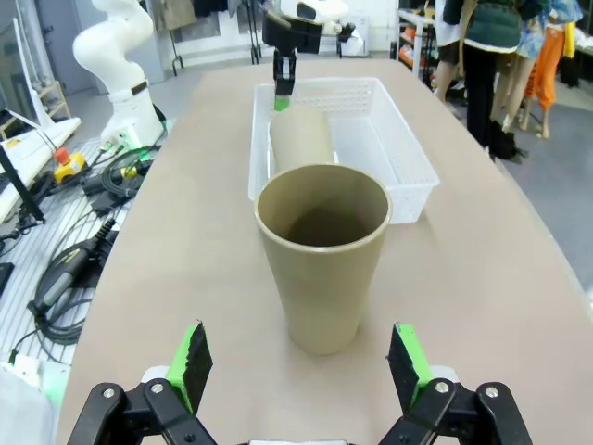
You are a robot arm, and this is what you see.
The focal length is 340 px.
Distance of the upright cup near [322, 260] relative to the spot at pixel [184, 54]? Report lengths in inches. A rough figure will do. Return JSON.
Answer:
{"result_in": 168}
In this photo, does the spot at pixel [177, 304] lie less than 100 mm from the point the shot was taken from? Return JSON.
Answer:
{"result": false}
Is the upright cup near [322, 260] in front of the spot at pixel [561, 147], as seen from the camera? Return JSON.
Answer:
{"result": true}
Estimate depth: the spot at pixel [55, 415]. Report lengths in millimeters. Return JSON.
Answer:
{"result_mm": 366}
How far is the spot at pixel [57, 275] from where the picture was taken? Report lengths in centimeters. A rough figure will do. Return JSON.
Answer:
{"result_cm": 51}
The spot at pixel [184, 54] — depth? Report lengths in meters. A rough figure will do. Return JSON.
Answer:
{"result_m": 3.56}
